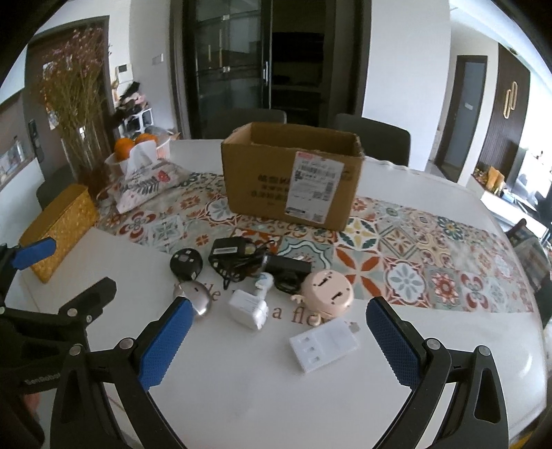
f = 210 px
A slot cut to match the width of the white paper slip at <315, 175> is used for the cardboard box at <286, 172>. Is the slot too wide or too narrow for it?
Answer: too narrow
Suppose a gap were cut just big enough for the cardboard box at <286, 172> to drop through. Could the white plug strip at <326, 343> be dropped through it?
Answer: yes
